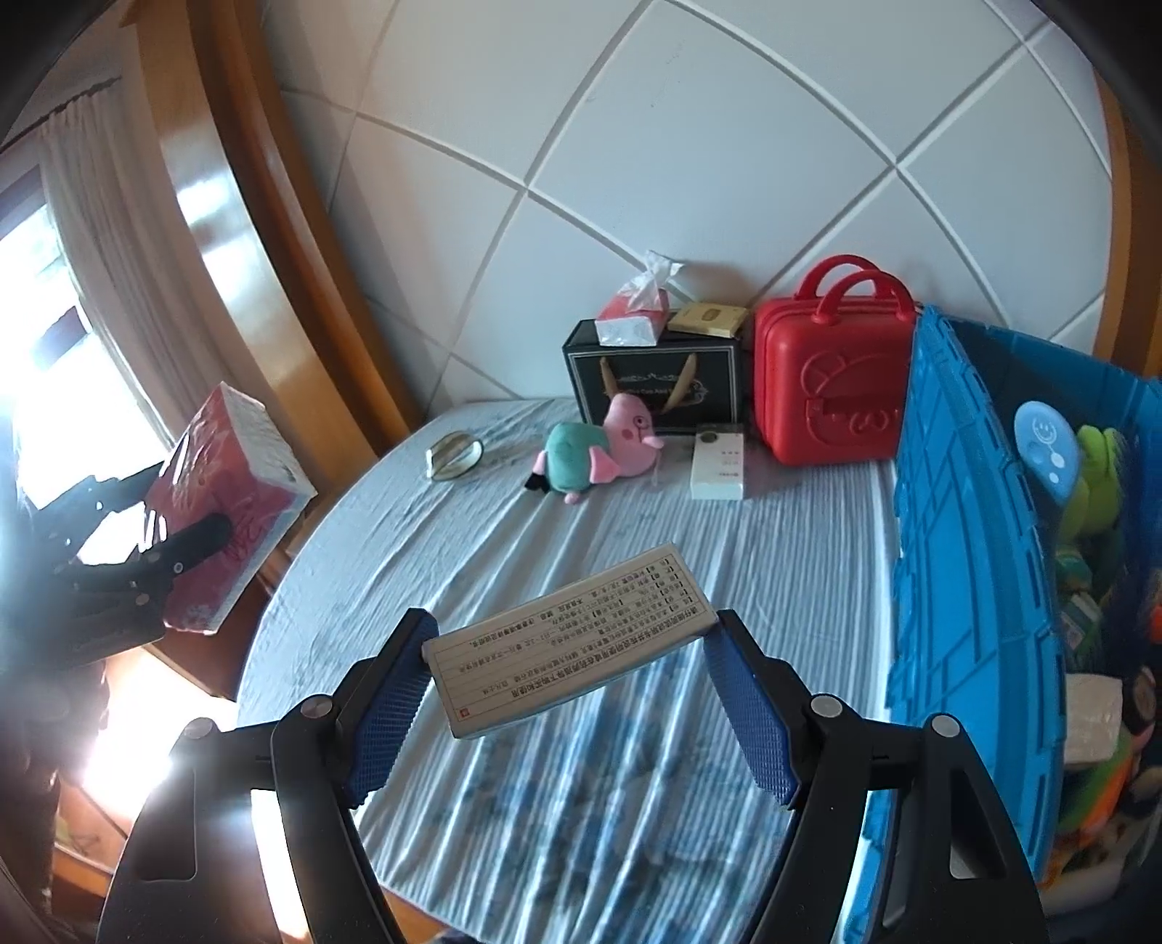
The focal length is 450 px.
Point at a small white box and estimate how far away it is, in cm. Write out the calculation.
Location: (717, 462)
Edge pixels: (692, 462), (745, 463)
Size in pixels = √((745 − 692)² + (463 − 462)²) = 53 px
True size ≈ 7.7 cm
Distance = focal length × true size ÷ size in pixels = 450 × 7.7 ÷ 53 = 65.4 cm
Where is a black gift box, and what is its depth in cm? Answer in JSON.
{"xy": [654, 378], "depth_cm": 67.6}
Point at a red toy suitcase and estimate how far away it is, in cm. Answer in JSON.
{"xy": [829, 385], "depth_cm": 49.9}
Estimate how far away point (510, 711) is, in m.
0.088
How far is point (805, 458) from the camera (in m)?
0.588
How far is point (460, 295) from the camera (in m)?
0.828
